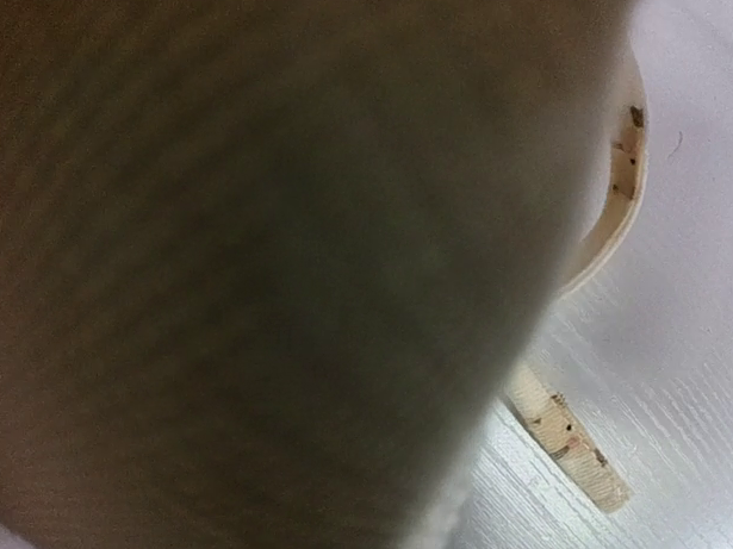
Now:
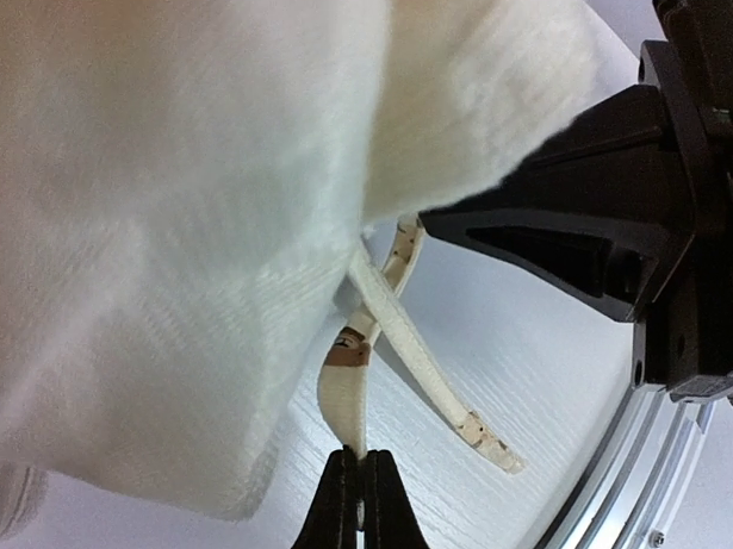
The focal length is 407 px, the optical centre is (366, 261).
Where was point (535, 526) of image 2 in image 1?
out of view
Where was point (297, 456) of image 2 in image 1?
[473, 469]
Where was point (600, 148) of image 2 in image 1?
moved
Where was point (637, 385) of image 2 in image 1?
moved
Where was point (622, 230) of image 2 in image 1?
moved
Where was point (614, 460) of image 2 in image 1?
out of view
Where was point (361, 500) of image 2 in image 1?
on the gripper
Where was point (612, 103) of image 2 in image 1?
moved
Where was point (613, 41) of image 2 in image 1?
out of view
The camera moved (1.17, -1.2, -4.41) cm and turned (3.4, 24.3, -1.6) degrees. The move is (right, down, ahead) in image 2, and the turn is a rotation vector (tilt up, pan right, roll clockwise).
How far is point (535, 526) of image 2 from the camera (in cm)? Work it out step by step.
Same point in image 1: out of view, so can't triangulate
Depth by eye: about 16.1 cm
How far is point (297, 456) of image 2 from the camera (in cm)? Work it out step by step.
Same point in image 1: (473, 469)
Lens distortion: too large to triangulate
Depth by eye: about 14.0 cm
